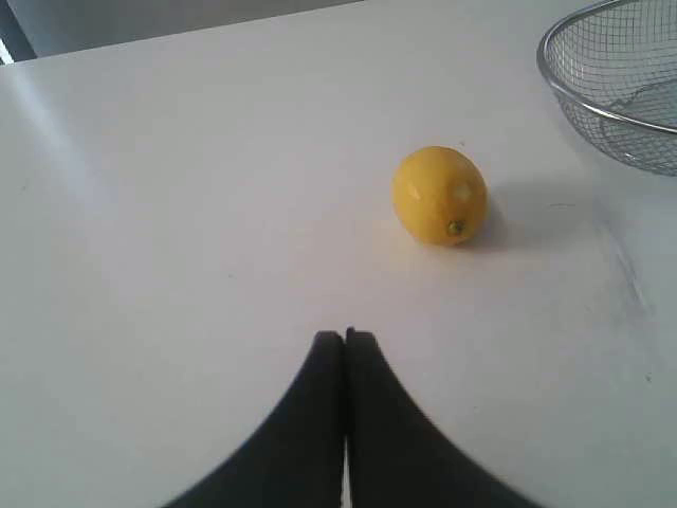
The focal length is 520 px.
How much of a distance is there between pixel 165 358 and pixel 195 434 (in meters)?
0.051

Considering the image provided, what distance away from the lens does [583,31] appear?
39.6cm

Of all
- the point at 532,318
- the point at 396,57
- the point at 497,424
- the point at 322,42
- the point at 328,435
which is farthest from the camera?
the point at 322,42

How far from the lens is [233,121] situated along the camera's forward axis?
0.470 metres

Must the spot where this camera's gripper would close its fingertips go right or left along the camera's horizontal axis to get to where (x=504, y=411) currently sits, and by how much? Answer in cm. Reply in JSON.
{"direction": "right", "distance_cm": 7.3}

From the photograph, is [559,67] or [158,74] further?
[158,74]

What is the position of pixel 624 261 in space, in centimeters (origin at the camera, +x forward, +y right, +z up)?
(29.3, 16.0, -1.7)

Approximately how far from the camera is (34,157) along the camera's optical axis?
0.463 m

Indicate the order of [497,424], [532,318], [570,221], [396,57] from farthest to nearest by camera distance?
[396,57] > [570,221] > [532,318] > [497,424]

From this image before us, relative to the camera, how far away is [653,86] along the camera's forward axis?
40.9 cm

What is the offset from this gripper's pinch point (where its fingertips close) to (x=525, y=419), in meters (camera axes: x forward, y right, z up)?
(0.111, 0.081, -0.051)

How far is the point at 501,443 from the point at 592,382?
0.054 metres

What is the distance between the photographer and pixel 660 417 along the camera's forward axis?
0.225 metres

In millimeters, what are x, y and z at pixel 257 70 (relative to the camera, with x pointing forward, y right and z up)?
(545, -83, 167)

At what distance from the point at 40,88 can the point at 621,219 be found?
587 mm

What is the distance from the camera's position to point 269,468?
2.66 inches

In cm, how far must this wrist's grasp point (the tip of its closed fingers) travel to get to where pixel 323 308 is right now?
17.3

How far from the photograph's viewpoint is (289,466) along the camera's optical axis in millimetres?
68

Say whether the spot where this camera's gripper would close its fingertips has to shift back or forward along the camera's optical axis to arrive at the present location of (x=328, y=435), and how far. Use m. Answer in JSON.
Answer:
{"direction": "back", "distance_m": 0.043}

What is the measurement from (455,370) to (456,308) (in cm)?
3.9

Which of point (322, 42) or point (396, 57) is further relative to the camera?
point (322, 42)

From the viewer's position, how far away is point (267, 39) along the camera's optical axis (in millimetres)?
605

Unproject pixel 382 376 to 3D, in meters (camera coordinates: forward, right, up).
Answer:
(0.095, 0.008, -0.026)

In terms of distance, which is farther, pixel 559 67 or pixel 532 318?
pixel 559 67

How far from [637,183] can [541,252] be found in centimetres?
9.4

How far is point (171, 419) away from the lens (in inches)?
9.88

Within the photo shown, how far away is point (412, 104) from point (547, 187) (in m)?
0.152
